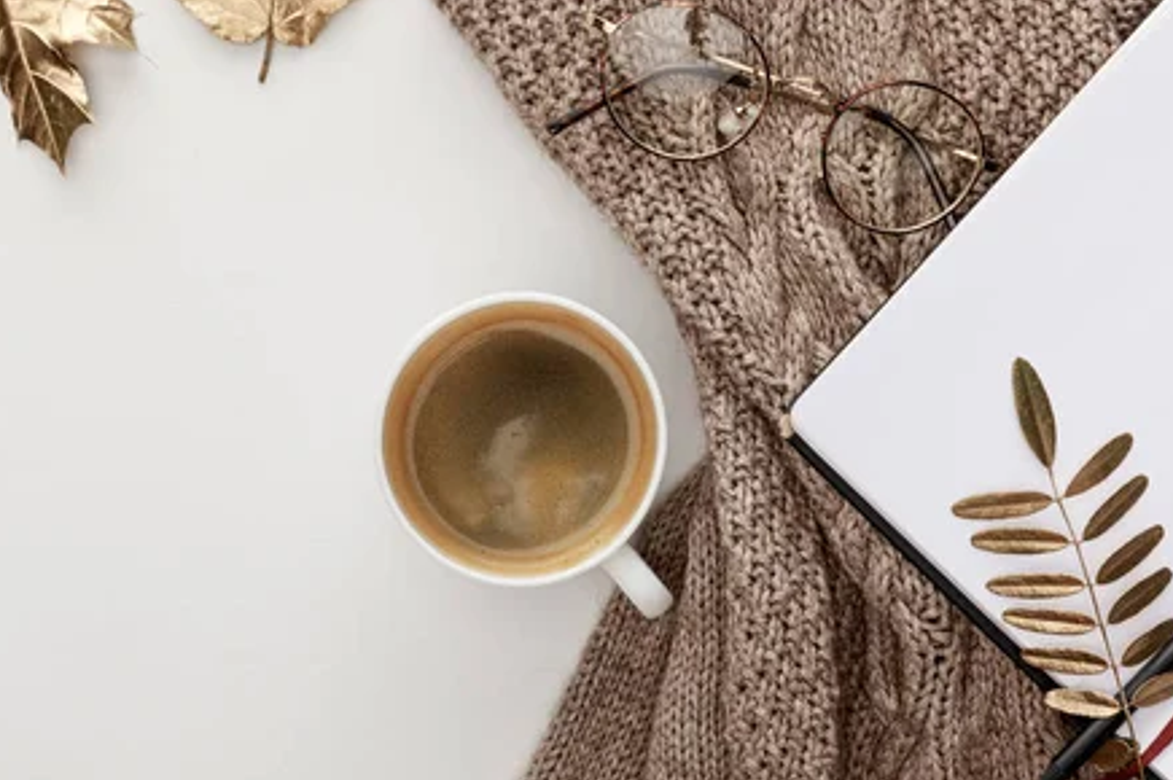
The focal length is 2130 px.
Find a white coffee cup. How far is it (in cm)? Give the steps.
Location: (620, 507)
Opposite edges: (431, 324), (671, 606)
Span in the image = √((671 - 431)² + (606 - 324)²) = 370 px
True span ≈ 12.2 cm
Distance from the camera = focal length · true span / span in the image = 2130 · 12.2 / 370 = 70.2 cm
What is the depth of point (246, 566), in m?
0.75
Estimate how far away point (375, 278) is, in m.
0.73
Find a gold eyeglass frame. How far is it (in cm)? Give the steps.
Location: (805, 98)
Opposite edges: (601, 65), (994, 168)
Span in the image = √((994 - 601)² + (168 - 65)²) = 406 px
True span ≈ 13.3 cm
Distance from the camera = focal length · true span / span in the image = 2130 · 13.3 / 406 = 69.8 cm
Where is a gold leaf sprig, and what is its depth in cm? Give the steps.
Location: (1077, 574)
Opposite edges: (1018, 359), (1131, 762)
Span in the image = √((1131 - 1018)² + (762 - 359)²) = 419 px
True span ≈ 12.7 cm
Distance from the camera = focal length · true span / span in the image = 2130 · 12.7 / 419 = 64.6 cm
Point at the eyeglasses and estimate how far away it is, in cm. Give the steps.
Location: (733, 90)
Opposite edges: (603, 63), (980, 176)
Span in the image = √((980 - 603)² + (176 - 63)²) = 394 px
True span ≈ 12.9 cm
Distance from the camera = focal length · true span / span in the image = 2130 · 12.9 / 394 = 69.7 cm
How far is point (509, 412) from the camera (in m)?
0.73
